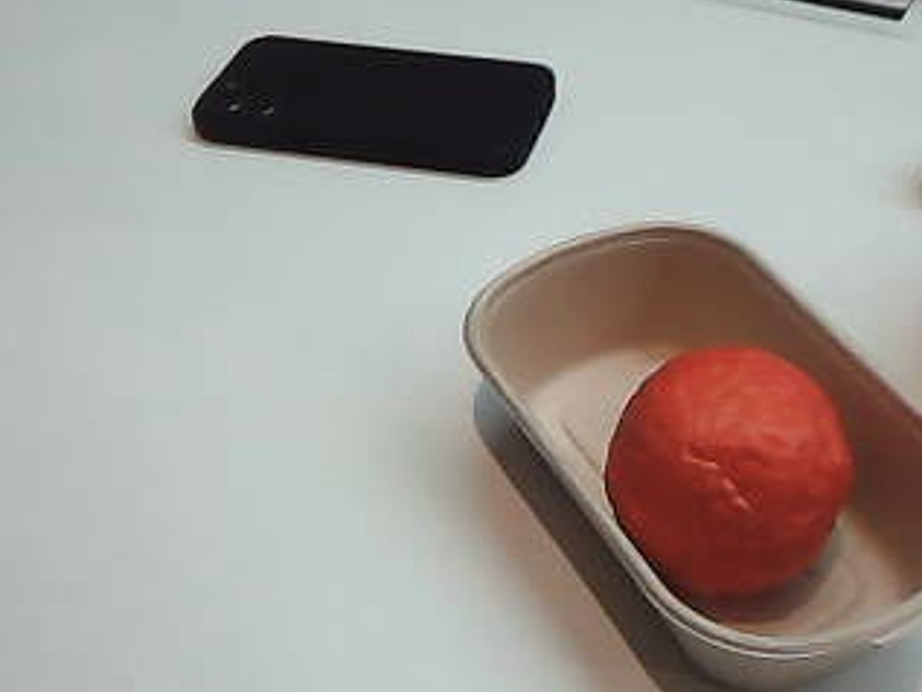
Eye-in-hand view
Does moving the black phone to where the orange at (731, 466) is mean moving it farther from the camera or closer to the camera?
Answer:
closer
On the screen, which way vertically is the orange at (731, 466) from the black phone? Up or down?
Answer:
down
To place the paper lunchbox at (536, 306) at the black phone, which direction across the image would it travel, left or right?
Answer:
left
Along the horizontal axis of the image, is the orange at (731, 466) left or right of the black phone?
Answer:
right
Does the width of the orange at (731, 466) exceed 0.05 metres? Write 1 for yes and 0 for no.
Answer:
1
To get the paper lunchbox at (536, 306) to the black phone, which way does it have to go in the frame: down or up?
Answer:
up
